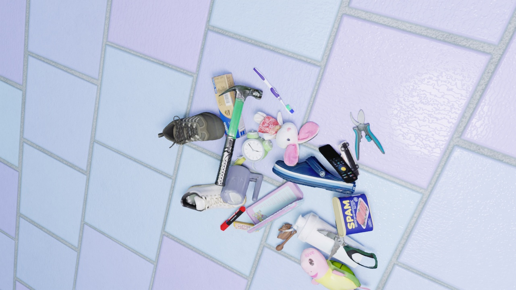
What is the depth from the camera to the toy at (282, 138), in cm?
112.1
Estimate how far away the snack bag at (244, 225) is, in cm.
129.2
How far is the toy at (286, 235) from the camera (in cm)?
122.8
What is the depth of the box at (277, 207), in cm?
119.5
